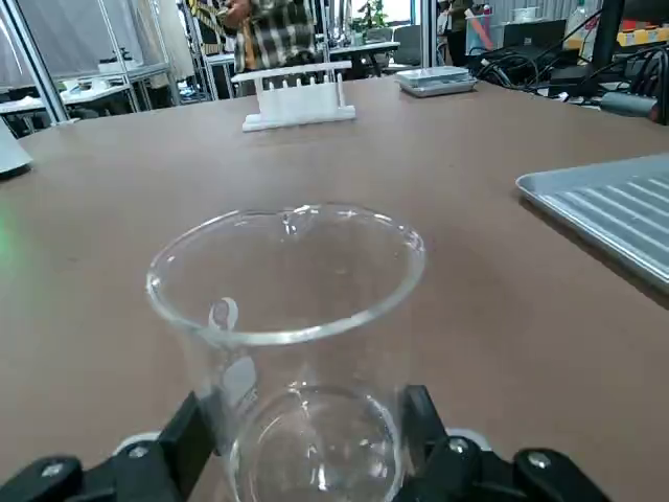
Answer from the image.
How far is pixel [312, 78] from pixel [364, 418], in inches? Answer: 28.9 in.
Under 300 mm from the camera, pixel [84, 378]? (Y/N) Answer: Y.
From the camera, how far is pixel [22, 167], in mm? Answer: 721 mm.
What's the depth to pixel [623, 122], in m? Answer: 0.551 m.
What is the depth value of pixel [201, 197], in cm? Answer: 47.9 cm.
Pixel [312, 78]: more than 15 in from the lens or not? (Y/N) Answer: Y.
